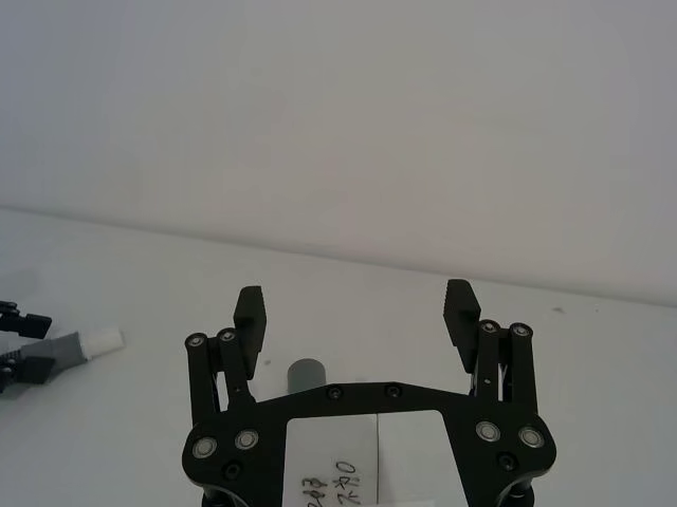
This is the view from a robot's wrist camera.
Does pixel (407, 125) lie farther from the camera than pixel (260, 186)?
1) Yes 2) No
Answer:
2
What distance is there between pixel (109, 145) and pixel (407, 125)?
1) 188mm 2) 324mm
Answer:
2
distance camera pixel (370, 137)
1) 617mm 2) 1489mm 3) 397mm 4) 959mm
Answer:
3
